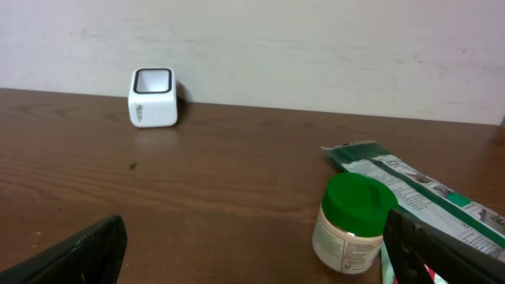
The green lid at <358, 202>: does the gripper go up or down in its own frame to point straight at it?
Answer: Down
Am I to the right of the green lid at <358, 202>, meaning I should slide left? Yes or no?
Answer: No
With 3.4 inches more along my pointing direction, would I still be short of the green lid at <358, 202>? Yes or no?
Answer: Yes
